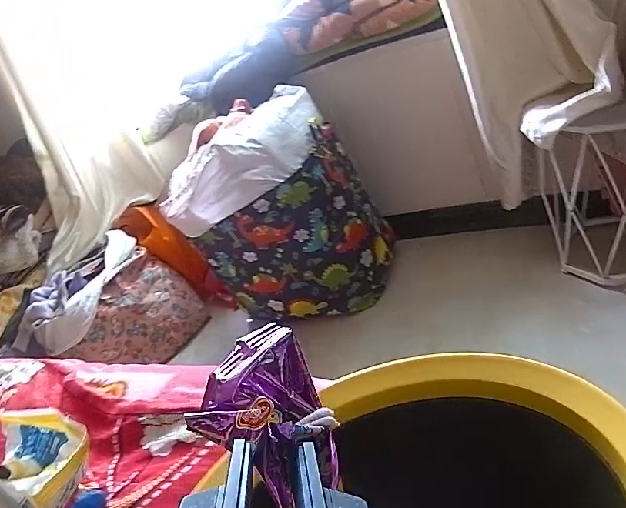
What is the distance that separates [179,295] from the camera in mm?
1636

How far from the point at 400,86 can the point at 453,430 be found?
1.227 meters

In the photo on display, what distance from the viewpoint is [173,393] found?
1.345 ft

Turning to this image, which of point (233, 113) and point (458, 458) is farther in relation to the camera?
point (233, 113)

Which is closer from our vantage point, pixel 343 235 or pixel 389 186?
pixel 343 235

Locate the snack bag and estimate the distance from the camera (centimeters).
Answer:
[23, 497], 12.3 centimeters

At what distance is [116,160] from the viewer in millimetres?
1774

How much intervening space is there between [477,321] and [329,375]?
15.76 inches

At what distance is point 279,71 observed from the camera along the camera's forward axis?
1.407 metres

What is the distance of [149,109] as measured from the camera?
1.840m

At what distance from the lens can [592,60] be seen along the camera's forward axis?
846 millimetres

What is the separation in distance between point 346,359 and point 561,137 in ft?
2.596

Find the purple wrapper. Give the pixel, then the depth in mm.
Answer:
[266,397], 140 mm

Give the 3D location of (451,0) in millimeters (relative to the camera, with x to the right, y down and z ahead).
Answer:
(336, -620, 984)

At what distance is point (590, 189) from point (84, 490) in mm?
1410

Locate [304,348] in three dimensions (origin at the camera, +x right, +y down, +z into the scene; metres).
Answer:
(-0.023, 0.264, 1.307)

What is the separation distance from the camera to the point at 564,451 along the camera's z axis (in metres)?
0.224

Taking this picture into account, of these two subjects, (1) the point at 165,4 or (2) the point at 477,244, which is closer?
(2) the point at 477,244

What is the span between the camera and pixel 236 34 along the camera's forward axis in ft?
4.929
